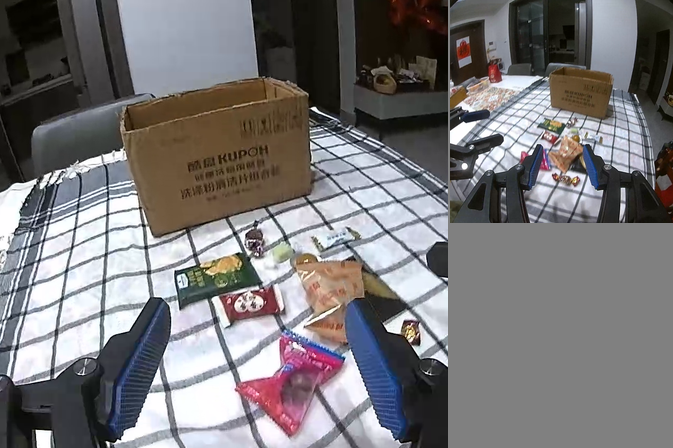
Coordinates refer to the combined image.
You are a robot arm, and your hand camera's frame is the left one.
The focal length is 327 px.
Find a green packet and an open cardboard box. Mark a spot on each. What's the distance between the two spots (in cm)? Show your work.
Green packet: at (217, 278), depth ≈ 33.7 cm
Open cardboard box: at (220, 162), depth ≈ 39.1 cm
Difference in the image plane ≈ 13.2 cm
Depth difference = 39.1 - 33.7 = 5.4 cm
Straight-line distance = √(difference in the image plane² + depth difference²) = √(13.2² + 5.4²) = 14.3 cm
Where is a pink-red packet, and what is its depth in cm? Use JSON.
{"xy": [293, 384], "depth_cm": 22.2}
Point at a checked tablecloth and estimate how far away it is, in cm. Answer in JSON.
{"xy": [114, 241], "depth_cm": 42.6}
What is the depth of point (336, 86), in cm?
280.7
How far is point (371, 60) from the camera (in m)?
2.359
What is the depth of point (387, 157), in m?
0.551
